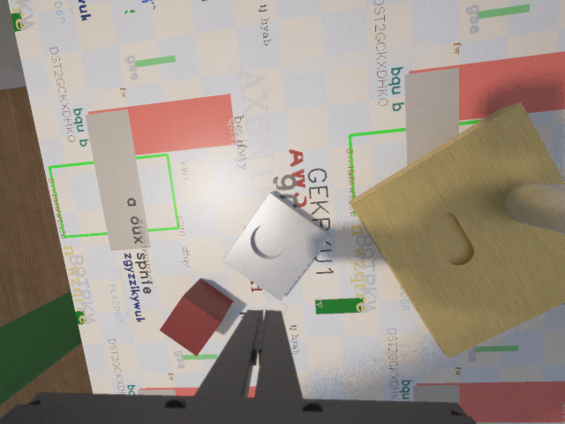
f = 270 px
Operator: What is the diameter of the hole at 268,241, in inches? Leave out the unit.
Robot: 1.3
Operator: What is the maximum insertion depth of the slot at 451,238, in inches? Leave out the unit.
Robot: 0.2
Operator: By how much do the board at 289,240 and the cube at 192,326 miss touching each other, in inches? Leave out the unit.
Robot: 1.3
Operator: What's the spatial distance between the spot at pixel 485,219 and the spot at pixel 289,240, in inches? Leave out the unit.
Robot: 6.1
